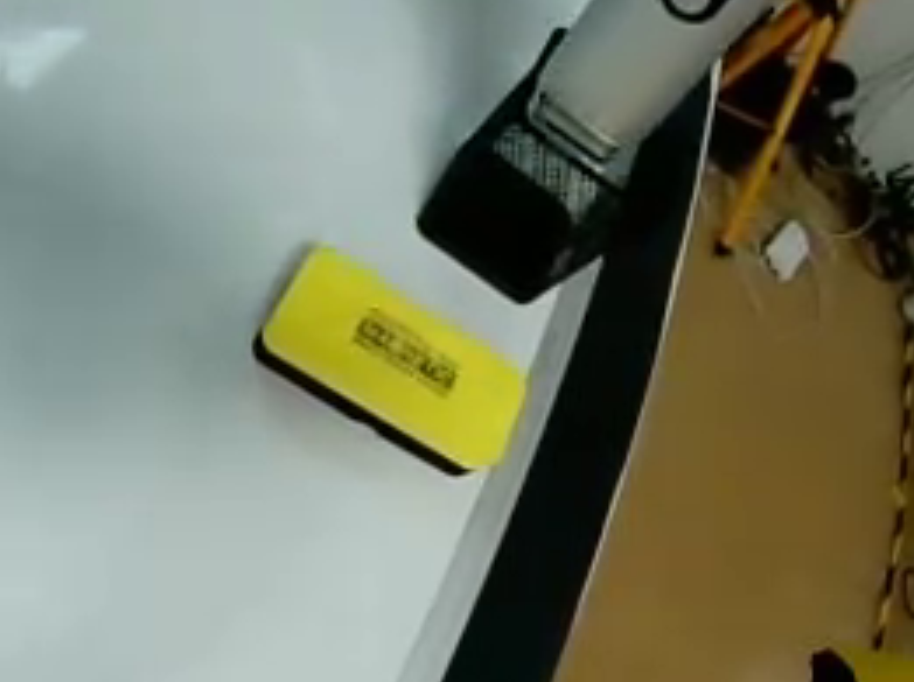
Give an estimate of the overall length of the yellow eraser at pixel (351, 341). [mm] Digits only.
108
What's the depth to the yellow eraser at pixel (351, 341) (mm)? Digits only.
292
